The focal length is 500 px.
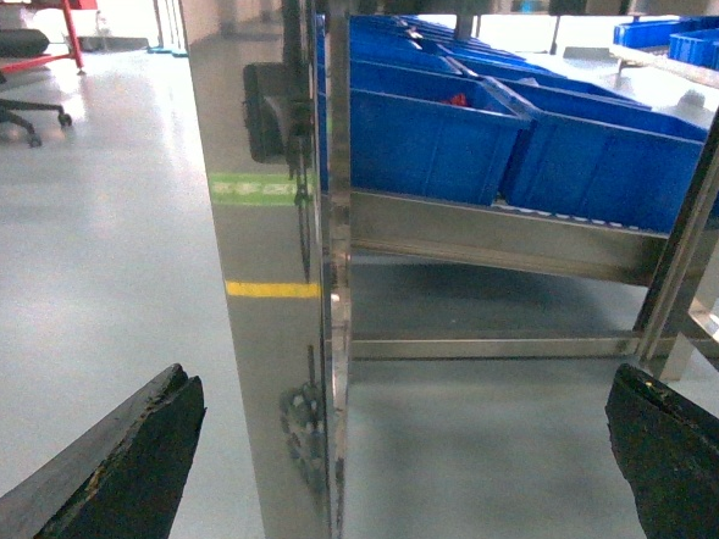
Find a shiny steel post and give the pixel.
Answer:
(275,276)

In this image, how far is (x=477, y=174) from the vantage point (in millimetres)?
859

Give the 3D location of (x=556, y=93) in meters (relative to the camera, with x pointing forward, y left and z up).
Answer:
(1.129, -0.454, 0.409)

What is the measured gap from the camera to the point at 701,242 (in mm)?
760

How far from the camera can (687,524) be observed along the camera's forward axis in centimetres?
7.8

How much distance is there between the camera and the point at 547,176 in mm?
866

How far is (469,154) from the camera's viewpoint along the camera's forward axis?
83.9 cm

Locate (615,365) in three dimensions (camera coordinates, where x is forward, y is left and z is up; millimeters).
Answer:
(976, -514, -192)

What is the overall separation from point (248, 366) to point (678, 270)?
844mm

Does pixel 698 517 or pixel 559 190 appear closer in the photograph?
pixel 698 517

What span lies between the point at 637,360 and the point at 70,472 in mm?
1072

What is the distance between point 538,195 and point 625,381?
854mm

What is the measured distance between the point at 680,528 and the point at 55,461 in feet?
0.325

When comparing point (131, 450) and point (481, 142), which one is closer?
point (131, 450)

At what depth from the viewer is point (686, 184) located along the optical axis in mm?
873

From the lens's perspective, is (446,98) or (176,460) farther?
(446,98)

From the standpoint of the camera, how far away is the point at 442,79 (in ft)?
3.573

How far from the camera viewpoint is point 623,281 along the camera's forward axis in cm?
91.5

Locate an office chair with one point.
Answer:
(3,45)
